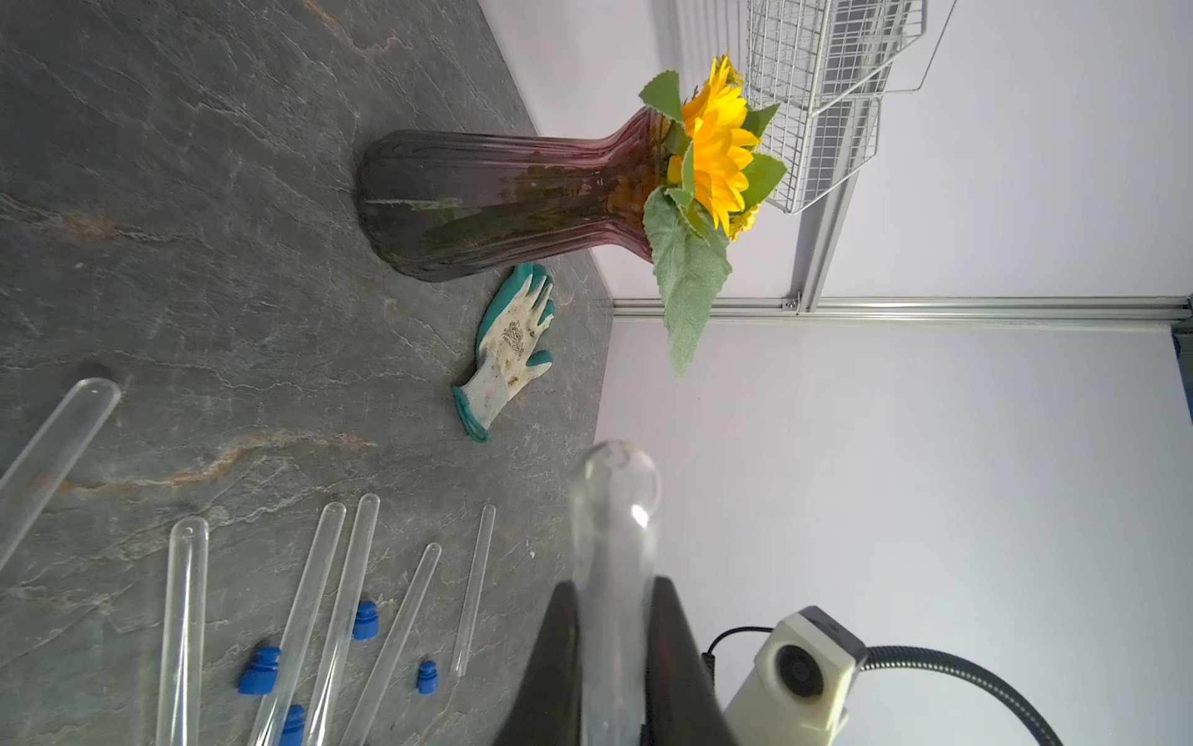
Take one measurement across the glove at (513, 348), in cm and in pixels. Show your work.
Physical size ≈ 20.4 cm
Opposite edges: (475, 440), (546, 272)
Apparent size = √((546 - 475)² + (440 - 272)²) = 182 px
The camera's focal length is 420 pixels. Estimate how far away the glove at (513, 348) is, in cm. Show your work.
Depth = focal length × physical size / apparent size = 420 × 20.4 / 182 = 47.1 cm
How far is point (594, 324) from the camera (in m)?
0.78
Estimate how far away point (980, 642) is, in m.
0.61
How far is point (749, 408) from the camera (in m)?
0.79
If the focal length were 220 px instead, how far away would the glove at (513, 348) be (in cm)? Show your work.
Depth = focal length × physical size / apparent size = 220 × 20.4 / 182 = 24.7 cm
